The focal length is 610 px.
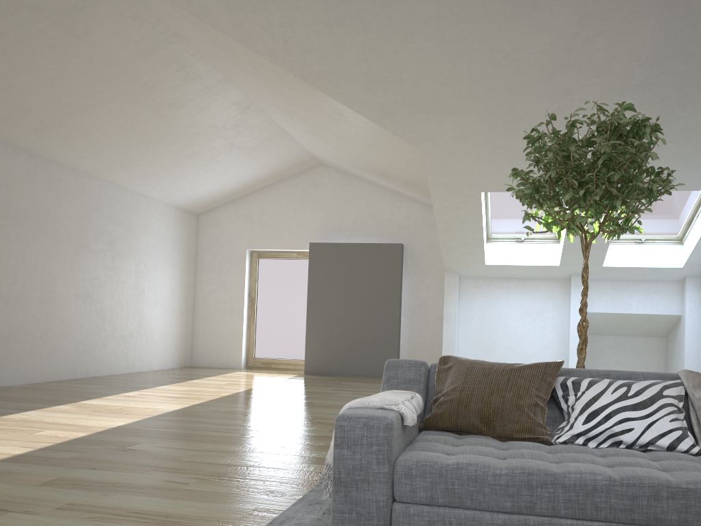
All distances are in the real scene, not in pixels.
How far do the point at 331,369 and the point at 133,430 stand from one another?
5800 mm

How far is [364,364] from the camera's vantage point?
396 inches

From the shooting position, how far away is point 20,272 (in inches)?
295

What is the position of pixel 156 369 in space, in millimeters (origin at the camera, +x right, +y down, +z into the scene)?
(-3176, 1764, 10150)

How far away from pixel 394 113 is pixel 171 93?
278 cm

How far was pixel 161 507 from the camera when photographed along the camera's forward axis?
2.69m

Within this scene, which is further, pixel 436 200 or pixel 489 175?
pixel 436 200

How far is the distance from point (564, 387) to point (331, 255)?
8.05 m

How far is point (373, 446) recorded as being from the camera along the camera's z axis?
198 cm

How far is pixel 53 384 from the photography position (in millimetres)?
7586

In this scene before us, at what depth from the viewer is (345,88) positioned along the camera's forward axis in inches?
239

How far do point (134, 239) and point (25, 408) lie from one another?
174 inches

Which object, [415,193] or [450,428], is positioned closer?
[450,428]

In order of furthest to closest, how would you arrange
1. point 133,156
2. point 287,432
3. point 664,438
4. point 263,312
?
point 263,312, point 133,156, point 287,432, point 664,438

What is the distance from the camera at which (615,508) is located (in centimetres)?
177

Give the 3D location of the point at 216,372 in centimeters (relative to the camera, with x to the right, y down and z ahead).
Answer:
(-219, 180, 1004)

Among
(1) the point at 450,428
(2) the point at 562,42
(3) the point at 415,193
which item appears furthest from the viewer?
(3) the point at 415,193

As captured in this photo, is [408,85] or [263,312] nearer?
[408,85]

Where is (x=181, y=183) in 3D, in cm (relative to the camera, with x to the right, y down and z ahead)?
(-264, -123, 992)

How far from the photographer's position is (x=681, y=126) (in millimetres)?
5811

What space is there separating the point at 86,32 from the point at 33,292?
3.30 metres

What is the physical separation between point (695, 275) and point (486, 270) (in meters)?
2.89

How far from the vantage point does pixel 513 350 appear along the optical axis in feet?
29.4
